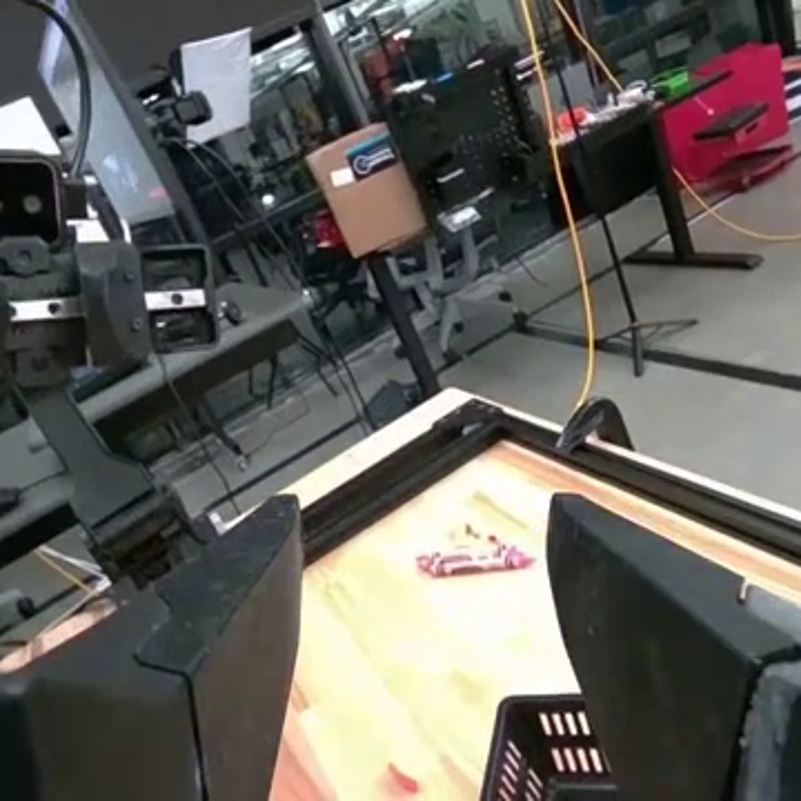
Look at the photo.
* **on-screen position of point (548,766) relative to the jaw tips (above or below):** below
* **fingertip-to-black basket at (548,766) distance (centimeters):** 35
